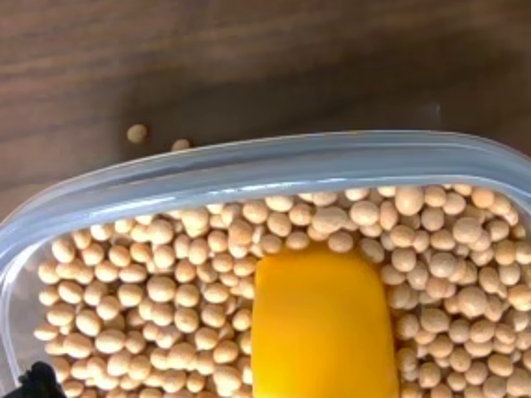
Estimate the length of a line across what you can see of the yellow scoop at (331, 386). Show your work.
Actual span ≈ 3.8 cm
Edge pixels: (255, 388), (396, 386)
Span in the image = √((396 - 255)² + (388 - 386)²) = 141 px
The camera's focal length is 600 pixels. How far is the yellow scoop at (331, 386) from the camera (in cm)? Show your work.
Depth = focal length × actual span / span in the image = 600 × 3.8 / 141 = 16.2 cm
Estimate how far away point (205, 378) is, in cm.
16.9
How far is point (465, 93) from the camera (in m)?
0.206
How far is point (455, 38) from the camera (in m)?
0.201
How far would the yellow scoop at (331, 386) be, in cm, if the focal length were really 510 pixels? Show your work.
Depth = focal length × actual span / span in the image = 510 × 3.8 / 141 = 13.7 cm
